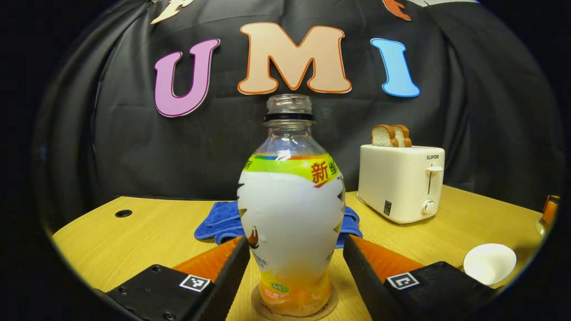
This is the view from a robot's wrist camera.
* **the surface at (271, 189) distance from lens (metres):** 0.089
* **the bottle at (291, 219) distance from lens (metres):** 0.088
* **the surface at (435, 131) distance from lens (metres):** 0.565
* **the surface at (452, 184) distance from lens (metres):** 0.608
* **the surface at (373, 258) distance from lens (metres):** 0.094
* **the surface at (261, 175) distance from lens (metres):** 0.093
